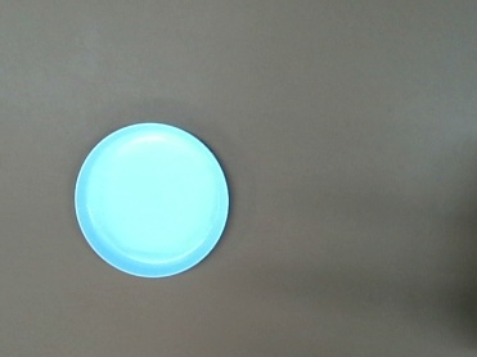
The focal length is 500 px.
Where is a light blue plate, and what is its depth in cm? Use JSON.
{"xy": [151, 191], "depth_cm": 60.7}
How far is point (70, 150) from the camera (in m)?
0.616
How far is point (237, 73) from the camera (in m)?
0.574
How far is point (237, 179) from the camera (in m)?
0.596
